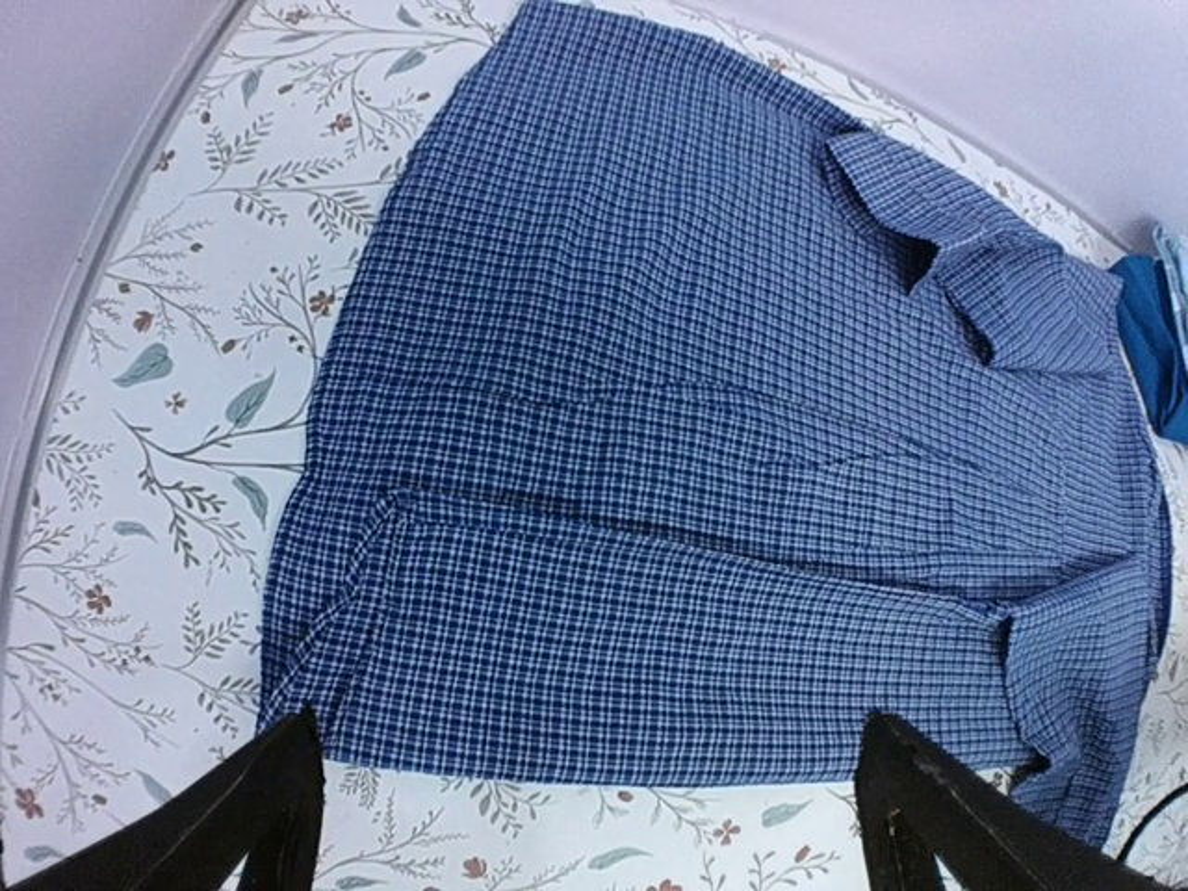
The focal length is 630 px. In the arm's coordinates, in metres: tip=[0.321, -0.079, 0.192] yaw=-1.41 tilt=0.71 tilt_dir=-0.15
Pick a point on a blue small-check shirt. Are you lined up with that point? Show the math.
Blue small-check shirt: pixel (728, 440)
Spot straight below the gripper: (485, 647)
Gap right in the picture: about 0.121 m
Gap up in the picture: about 0.099 m
Picture right, in the arm's axes = (cos(yaw), sin(yaw)) = (cos(-1.41), sin(-1.41)) = (0.160, -0.987)
Picture up, in the arm's axes = (-sin(yaw), cos(yaw)) = (0.987, 0.160)
Move = gap right * picture right + gap up * picture up = 0.121 * (0.160, -0.987) + 0.099 * (0.987, 0.160) = (0.117, -0.104) m
Goal = tip + move = (0.321, -0.079) + (0.117, -0.104) = (0.438, -0.183) m
Distance to move = sqrt(0.117^2 + (-0.104)^2) = 0.157 m
Lined up (within 0.02 m)? 0.157 >= 0.02, so no
